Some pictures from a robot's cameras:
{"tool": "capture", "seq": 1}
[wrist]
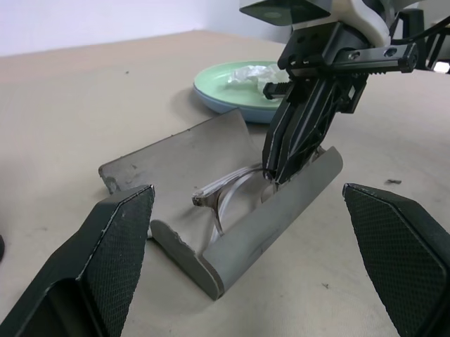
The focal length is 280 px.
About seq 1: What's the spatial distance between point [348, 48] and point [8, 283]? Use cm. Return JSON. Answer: {"value_cm": 24.6}
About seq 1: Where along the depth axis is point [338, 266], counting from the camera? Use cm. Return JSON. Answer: {"value_cm": 17.1}
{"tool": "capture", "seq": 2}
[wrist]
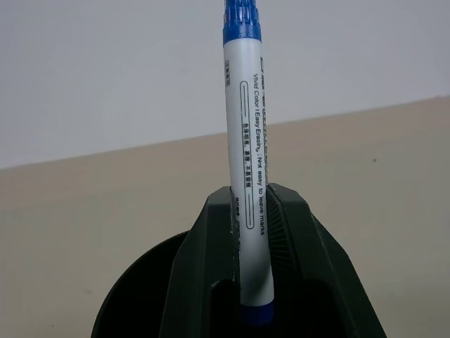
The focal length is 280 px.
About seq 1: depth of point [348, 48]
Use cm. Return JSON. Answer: {"value_cm": 17.1}
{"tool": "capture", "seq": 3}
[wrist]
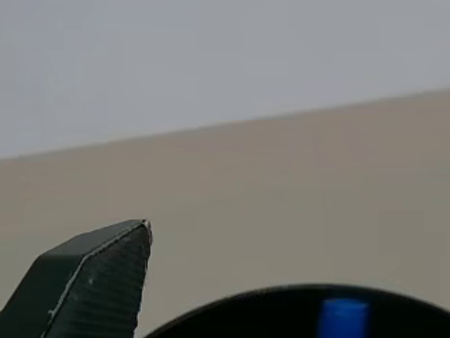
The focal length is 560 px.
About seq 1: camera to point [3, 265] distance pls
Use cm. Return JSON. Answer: {"value_cm": 16.4}
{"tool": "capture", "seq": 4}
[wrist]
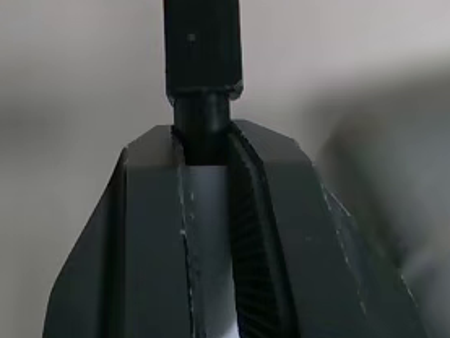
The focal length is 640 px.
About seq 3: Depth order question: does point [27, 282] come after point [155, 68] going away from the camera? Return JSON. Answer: {"value": false}
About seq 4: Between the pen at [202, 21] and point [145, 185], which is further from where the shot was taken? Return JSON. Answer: {"value": "pen at [202, 21]"}
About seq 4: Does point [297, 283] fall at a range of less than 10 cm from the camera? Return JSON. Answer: {"value": true}
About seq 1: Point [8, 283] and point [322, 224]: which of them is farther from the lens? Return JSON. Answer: {"value": "point [322, 224]"}
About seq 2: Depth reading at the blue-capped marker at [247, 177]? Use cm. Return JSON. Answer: {"value_cm": 9.2}
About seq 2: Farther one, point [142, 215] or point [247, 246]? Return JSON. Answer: {"value": "point [142, 215]"}
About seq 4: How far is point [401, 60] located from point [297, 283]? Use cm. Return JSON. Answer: {"value_cm": 9.8}
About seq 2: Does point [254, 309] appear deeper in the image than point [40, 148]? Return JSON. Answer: {"value": false}
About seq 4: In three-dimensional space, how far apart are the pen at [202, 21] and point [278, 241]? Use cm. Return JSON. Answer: {"value_cm": 4.0}
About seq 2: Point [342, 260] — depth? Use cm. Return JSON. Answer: {"value_cm": 6.3}
